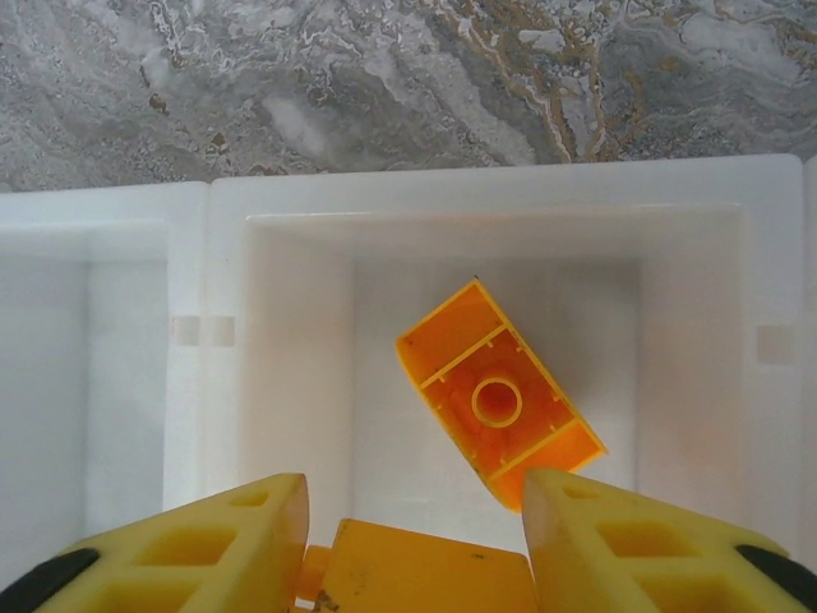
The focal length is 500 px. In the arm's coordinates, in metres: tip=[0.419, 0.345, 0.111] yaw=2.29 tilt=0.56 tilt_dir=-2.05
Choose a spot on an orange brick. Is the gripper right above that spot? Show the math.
Orange brick: at (420, 581)
Where the gripper would land: (449, 449)
Error right in the picture ≈ 0.000 m
Error up in the picture ≈ -0.015 m
Picture right, in the arm's axes = (cos(yaw), sin(yaw)) = (cos(2.29), sin(2.29)) = (-0.659, 0.752)
Picture up, in the arm's axes = (-sin(yaw), cos(yaw)) = (-0.752, -0.659)
Move = error right · picture right + error up · picture up = 0.000 · (-0.659, 0.752) + (-0.015) · (-0.752, -0.659) = (0.011, 0.010) m
Target = tip + move = (0.419, 0.345) + (0.011, 0.010) = (0.430, 0.355) m
Length of the move = √(0.011² + 0.010²) = 0.015 m
Lined up (within 0.02 m)? 0.015 < 0.02, so yes
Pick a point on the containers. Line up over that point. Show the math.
Containers: at (511, 180)
Where the gripper would land: (449, 449)
Error right in the picture ≈ 0.019 m
Error up in the picture ≈ 0.060 m
Picture right, in the arm's axes = (cos(yaw), sin(yaw)) = (cos(2.29), sin(2.29)) = (-0.659, 0.752)
Picture up, in the arm's axes = (-sin(yaw), cos(yaw)) = (-0.752, -0.659)
Move = error right · picture right + error up · picture up = 0.019 · (-0.659, 0.752) + 0.060 · (-0.752, -0.659) = (-0.058, -0.025) m
Target = tip + move = (0.419, 0.345) + (-0.058, -0.025) = (0.361, 0.320) m
Length of the move = √((-0.058)² + (-0.025)²) = 0.063 m
Lined up to begin with (within 0.02 m)? 0.063 ≥ 0.02, so no
